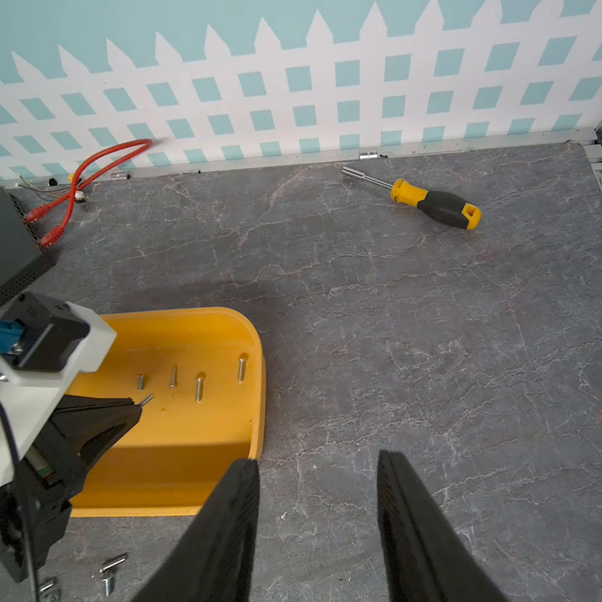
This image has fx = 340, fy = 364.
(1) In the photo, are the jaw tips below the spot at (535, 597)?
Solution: No.
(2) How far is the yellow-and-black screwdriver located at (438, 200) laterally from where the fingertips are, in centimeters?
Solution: 14.1 centimeters to the right, more or less.
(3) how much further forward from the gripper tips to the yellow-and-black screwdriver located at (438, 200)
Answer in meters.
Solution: 0.347 meters along the approach axis.
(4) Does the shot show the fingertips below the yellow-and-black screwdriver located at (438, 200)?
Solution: Yes.
